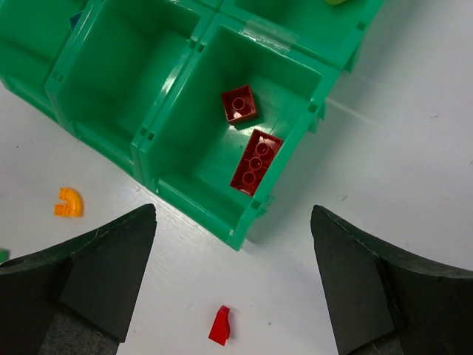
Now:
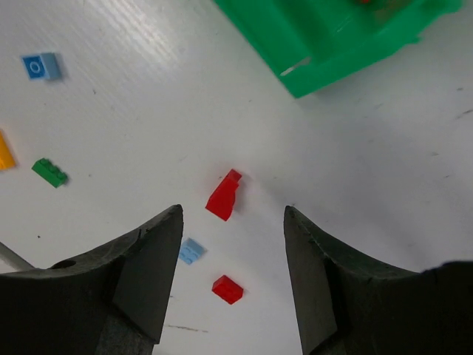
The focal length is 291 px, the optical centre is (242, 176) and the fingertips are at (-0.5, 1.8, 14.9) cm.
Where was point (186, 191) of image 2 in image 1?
[195, 327]
